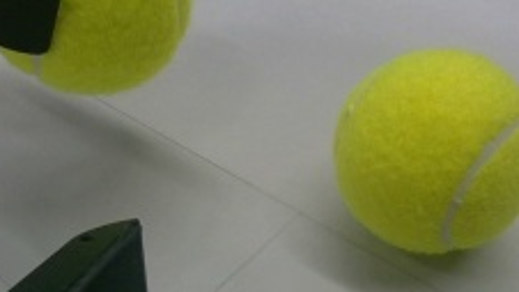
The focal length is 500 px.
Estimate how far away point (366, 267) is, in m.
0.179
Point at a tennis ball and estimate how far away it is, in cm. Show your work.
Pixel: (437, 143)
Endpoints: (438, 51), (438, 251)
Span in pixels = 251 - 51 = 200 px
True span ≈ 6.0 cm
Distance = focal length * true span / span in pixels = 500 * 6.0 / 200 = 15.0 cm
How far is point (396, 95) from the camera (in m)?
0.143
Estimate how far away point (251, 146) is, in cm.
22.9
